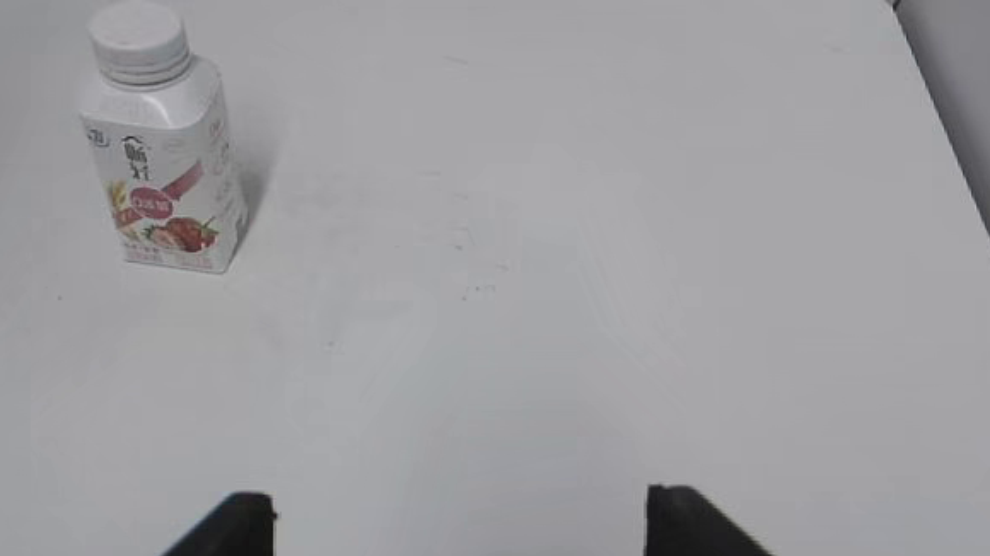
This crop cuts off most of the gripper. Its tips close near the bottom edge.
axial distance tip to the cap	29.1cm
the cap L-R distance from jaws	13.3cm to the left
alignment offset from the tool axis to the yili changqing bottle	13.2cm to the left, 0.3cm up
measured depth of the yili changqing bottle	38.9cm
